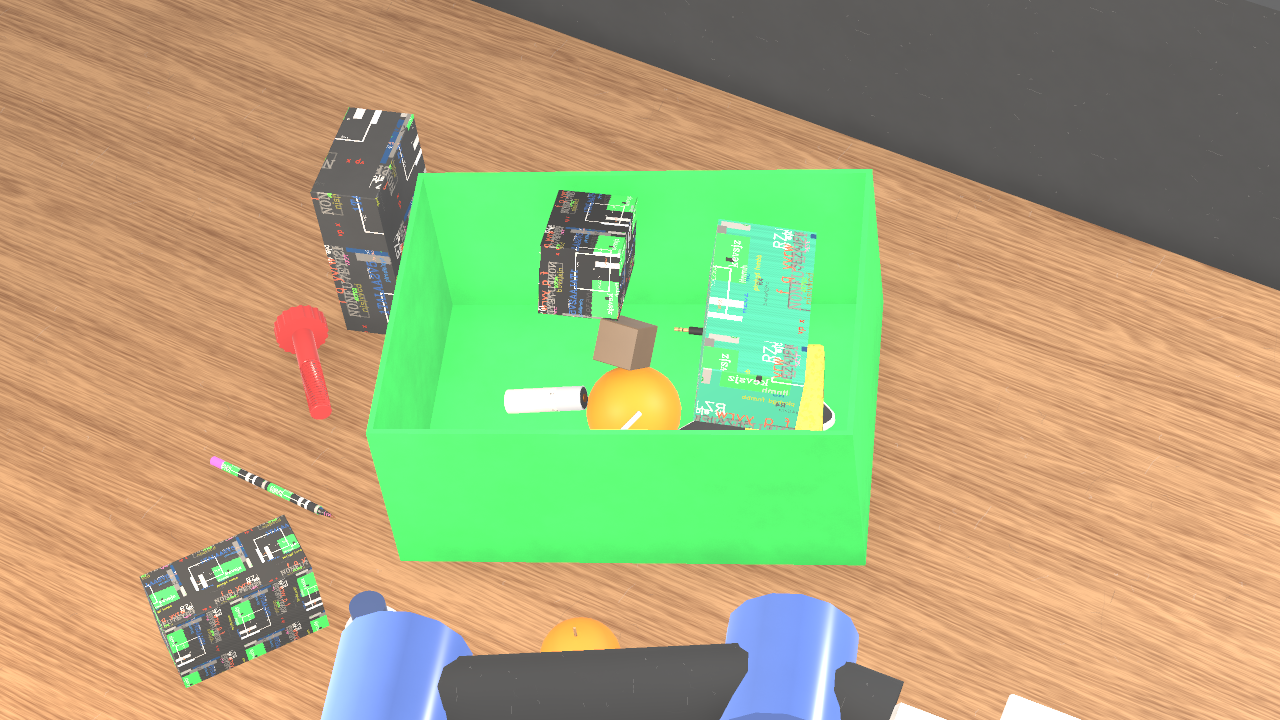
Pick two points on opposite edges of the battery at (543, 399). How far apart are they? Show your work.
Real size ~ 7.5 cm
Edge pixels: (504, 401), (587, 397)
Size in the image = sqrt((587 - 504)**2 + (401 - 397)**2) = 83 px
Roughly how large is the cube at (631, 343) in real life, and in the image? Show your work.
Real size ~ 4.9 cm
Edge pixels: (597, 337), (653, 348)
Size in the image = sqrt((653 - 597)**2 + (348 - 337)**2) = 57 px
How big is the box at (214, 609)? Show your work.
Real size ~ 13.4 cm
Edge pixels: (160, 633), (311, 568)
Size in the image = sqrt((311 - 160)**2 + (633 - 568)**2) = 164 px
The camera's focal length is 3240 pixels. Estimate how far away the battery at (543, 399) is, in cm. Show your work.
Depth = focal length * real size / size in the image = 3240 * 7.5 / 83 = 292.8 cm
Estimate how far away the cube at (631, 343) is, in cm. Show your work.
Depth = focal length * real size / size in the image = 3240 * 4.9 / 57 = 278.5 cm
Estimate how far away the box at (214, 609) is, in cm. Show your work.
Depth = focal length * real size / size in the image = 3240 * 13.4 / 164 = 264.7 cm
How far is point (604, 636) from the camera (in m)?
2.633
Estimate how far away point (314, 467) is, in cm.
286.2
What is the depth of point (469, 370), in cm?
291.4
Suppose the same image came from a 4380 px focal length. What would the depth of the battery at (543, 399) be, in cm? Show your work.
Depth = focal length * real size / size in the image = 4380 * 7.5 / 83 = 395.8 cm
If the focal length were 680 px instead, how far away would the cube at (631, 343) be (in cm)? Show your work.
Depth = focal length * real size / size in the image = 680 * 4.9 / 57 = 58.5 cm
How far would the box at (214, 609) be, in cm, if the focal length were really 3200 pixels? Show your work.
Depth = focal length * real size / size in the image = 3200 * 13.4 / 164 = 261.5 cm
